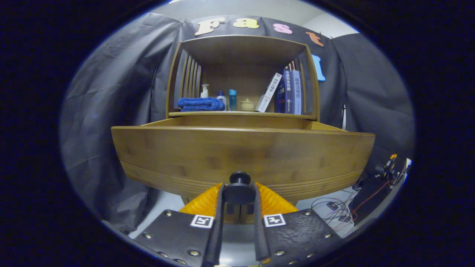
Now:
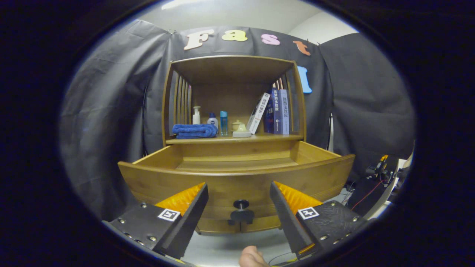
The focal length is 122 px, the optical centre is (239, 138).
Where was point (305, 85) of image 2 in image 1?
[318, 72]
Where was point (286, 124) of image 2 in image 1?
[298, 104]
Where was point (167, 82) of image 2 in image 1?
[175, 59]
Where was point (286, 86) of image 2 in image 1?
[299, 68]
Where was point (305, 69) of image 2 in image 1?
[318, 58]
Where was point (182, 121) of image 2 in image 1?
[189, 97]
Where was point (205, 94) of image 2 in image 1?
[214, 75]
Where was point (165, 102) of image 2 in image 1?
[172, 76]
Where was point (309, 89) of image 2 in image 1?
[323, 77]
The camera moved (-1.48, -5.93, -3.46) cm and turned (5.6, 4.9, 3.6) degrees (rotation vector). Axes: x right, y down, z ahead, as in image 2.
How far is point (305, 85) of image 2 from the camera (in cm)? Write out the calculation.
Same point in image 1: (318, 72)
Lens distortion: too large to triangulate
Depth ≈ 82.4 cm
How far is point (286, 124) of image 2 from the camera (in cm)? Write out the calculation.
Same point in image 1: (298, 104)
Lens distortion: too large to triangulate
Depth ≈ 55.7 cm
